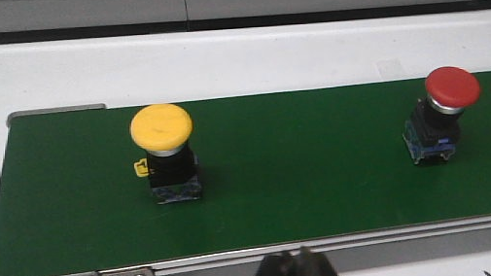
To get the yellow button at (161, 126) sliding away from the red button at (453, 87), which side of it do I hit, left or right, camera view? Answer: Right.
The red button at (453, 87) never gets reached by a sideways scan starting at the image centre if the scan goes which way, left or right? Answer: Left.
